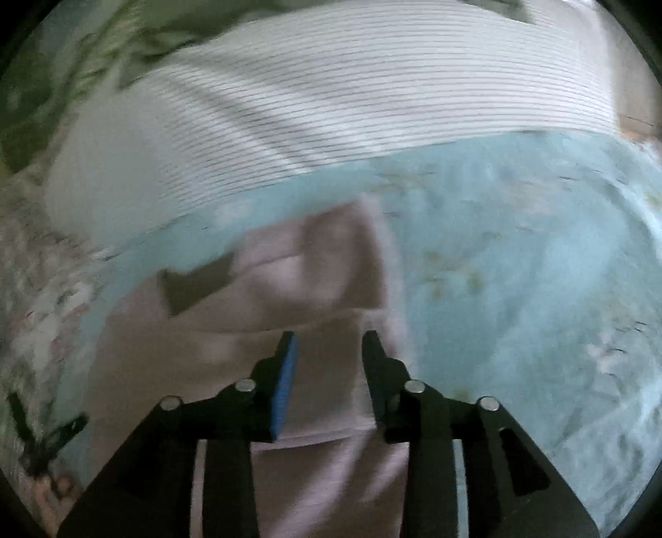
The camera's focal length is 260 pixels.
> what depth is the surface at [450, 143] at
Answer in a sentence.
The camera sees the surface at [450, 143] at a depth of 27.2 cm.
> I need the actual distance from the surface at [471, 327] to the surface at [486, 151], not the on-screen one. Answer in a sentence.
Measured point to point, the surface at [471, 327] and the surface at [486, 151] are 22.2 cm apart.
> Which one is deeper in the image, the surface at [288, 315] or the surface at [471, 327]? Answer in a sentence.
Of the surface at [471, 327] and the surface at [288, 315], the camera is farther from the surface at [288, 315].
